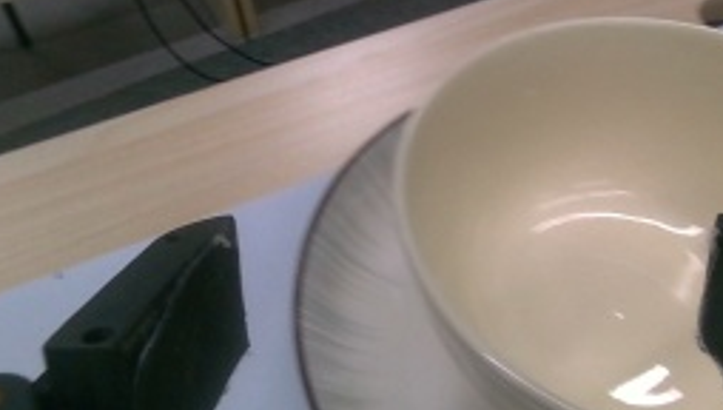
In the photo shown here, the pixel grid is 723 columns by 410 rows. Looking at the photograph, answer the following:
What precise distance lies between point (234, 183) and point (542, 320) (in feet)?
0.481

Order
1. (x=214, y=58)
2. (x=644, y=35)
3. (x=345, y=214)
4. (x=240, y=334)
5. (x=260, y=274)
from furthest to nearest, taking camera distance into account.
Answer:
(x=214, y=58), (x=260, y=274), (x=345, y=214), (x=644, y=35), (x=240, y=334)

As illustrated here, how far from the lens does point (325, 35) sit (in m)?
1.385

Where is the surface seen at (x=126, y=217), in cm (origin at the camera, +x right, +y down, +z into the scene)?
(-9.7, 0.5, 26.5)

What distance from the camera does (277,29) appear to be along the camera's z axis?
140.1 centimetres

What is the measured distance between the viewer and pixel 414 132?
14.6 centimetres

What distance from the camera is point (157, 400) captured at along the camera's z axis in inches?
2.80

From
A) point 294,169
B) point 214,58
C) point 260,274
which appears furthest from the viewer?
point 214,58

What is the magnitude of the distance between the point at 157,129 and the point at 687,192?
0.229 m

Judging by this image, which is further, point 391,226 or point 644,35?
point 391,226

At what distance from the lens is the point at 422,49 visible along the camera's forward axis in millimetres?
322

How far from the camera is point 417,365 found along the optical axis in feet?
0.578

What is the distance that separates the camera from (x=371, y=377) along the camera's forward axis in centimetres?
17.0

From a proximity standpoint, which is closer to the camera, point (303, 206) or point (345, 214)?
point (345, 214)

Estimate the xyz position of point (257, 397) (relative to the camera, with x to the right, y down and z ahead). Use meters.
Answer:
(-0.030, 0.057, 0.184)

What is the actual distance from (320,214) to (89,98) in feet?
4.191

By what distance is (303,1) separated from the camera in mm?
1460

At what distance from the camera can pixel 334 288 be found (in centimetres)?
17.7

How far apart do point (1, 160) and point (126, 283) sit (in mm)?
256

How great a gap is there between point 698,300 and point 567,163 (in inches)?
2.31

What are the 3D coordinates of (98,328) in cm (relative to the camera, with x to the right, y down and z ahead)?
(-2.8, 1.3, 6.9)

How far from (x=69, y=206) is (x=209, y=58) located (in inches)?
45.76

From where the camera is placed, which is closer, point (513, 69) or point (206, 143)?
point (513, 69)
